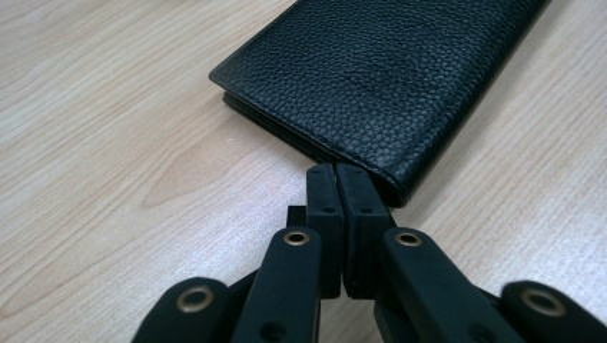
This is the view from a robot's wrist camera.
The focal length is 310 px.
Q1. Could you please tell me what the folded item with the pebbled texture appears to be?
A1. A wallet

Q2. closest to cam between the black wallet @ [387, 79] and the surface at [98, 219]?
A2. black wallet @ [387, 79]

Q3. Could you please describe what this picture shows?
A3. A black robotic gripper is positioned at the edge of a folded black leather-look wallet lying on a light wood-grain surface.

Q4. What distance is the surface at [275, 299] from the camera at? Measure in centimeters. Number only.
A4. 5.3

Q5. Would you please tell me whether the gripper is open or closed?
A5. The gripper is closed, with its two fingers together.

